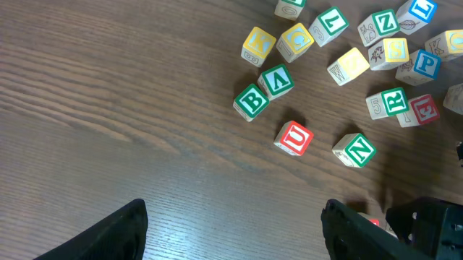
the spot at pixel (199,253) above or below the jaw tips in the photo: Below
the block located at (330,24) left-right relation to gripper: Right
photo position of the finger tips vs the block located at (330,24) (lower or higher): Lower
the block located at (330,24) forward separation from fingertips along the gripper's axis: 23.7 cm
